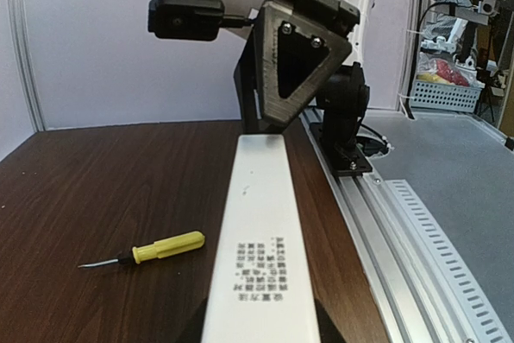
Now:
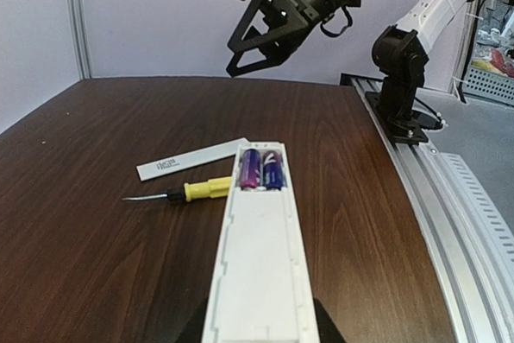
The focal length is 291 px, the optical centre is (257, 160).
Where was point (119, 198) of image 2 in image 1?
[76, 264]
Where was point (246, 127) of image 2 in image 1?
[191, 176]
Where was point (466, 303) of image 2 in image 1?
[410, 336]
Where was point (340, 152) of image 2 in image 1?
hidden
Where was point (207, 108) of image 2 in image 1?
[154, 159]
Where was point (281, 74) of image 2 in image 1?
[225, 113]
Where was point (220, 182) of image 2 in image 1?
[165, 243]
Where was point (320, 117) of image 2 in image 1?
hidden
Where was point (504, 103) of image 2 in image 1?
[453, 111]
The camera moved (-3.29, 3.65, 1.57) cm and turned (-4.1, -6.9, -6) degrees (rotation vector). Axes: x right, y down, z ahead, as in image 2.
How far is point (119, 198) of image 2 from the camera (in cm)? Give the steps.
Match in image 1: (76, 264)
Lens distortion: too large to triangulate
Depth ≈ 29.3 cm
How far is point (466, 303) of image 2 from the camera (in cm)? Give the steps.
Match in image 1: (410, 336)
Lens distortion: too large to triangulate
Depth ≈ 18.5 cm
